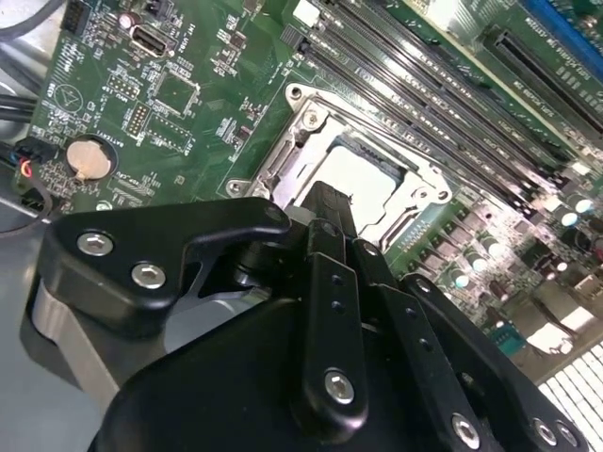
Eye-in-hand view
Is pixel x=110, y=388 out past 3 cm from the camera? yes
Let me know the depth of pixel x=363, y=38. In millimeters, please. That's 160 mm.
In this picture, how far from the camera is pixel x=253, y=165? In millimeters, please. Roughly 189 mm from the viewpoint.
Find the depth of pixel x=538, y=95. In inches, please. Roughly 7.0 in.
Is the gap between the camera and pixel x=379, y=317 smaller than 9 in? yes
